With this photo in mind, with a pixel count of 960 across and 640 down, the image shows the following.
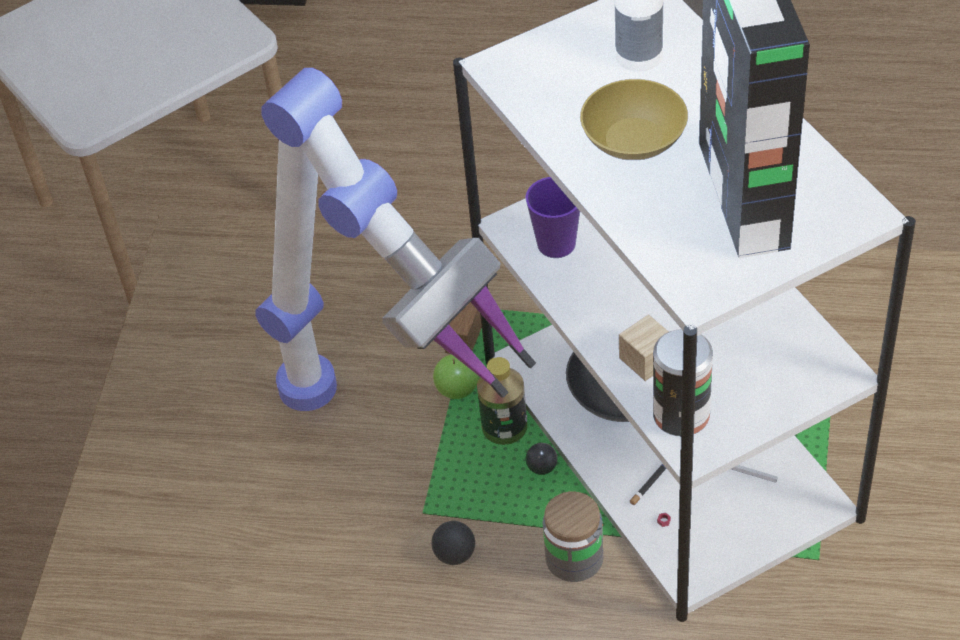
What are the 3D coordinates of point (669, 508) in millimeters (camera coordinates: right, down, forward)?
(246, 244, 2335)

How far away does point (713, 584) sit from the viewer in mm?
2258

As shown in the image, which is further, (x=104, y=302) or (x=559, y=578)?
(x=104, y=302)

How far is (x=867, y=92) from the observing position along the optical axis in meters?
3.731

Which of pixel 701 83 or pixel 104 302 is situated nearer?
pixel 701 83

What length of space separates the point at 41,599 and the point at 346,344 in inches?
21.80

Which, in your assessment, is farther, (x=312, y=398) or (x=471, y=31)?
(x=471, y=31)

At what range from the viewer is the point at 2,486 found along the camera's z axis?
3238 mm

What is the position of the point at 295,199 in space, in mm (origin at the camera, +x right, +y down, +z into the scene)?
(-219, -143, 2141)

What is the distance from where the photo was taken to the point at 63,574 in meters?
2.357

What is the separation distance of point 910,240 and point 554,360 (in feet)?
2.326

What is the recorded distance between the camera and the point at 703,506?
2334 millimetres

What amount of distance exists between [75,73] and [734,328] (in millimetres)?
1563

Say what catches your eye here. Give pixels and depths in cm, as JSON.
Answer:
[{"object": "can", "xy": [671, 382], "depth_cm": 199.4}]

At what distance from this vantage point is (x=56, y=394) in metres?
3.366

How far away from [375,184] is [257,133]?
5.872 feet

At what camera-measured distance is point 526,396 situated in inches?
97.20

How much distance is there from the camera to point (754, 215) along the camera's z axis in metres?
1.828
